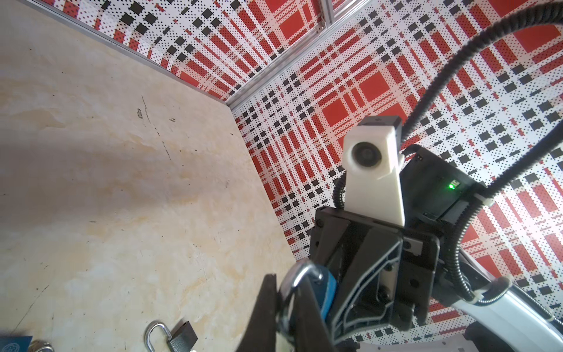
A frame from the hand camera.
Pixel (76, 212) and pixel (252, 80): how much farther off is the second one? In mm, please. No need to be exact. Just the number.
516
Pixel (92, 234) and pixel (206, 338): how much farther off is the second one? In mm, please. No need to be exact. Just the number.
61
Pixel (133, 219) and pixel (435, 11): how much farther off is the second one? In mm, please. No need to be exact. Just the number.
294
